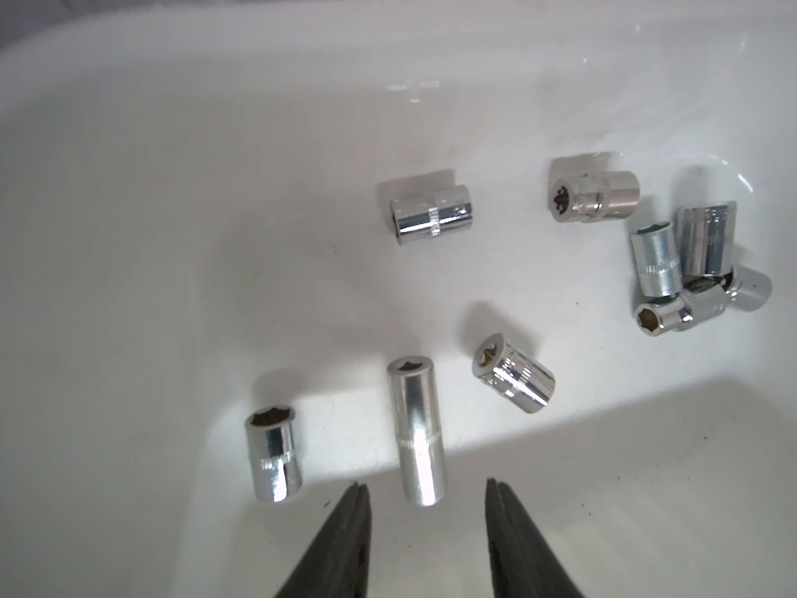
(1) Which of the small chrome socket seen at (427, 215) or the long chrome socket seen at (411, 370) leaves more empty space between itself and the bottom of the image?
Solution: the small chrome socket
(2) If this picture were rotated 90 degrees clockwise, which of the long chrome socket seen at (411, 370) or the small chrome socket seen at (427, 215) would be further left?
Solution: the long chrome socket
